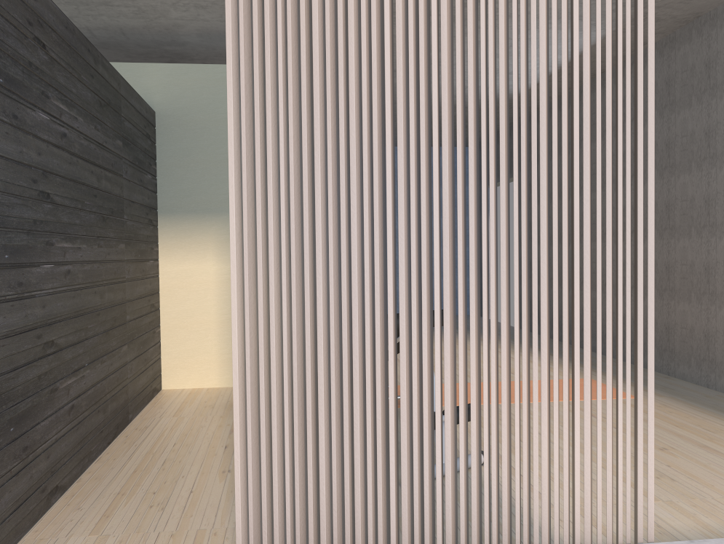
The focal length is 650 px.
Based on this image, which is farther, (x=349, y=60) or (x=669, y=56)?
(x=669, y=56)

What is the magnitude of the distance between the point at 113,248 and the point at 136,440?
1097 millimetres

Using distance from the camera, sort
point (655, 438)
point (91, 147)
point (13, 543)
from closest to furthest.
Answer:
point (13, 543) → point (91, 147) → point (655, 438)

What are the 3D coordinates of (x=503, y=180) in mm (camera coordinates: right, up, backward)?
(361, 232, -1649)

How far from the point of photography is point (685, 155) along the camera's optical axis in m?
5.03

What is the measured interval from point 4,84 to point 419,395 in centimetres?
184

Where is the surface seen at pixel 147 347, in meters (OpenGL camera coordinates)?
(-1.51, -0.53, -4.53)

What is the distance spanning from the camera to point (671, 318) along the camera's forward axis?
523 centimetres

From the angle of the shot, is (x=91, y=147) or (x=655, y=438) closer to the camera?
(x=91, y=147)

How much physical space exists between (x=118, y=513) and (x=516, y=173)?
2.07m

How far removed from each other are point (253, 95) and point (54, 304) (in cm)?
165

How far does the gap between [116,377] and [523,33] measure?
302 cm

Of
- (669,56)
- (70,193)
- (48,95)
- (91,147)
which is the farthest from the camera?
(669,56)

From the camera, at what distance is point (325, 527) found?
5.30ft

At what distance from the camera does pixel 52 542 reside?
2338 mm

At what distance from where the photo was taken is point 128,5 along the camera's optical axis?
176 inches

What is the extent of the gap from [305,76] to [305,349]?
0.68 metres

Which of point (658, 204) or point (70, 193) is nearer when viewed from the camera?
point (70, 193)

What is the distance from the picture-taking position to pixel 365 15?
1595 mm

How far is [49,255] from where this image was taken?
2707 millimetres

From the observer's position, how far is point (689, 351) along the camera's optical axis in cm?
501

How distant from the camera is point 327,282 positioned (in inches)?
64.2

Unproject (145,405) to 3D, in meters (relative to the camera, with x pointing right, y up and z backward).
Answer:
(-1.49, -0.92, -4.45)
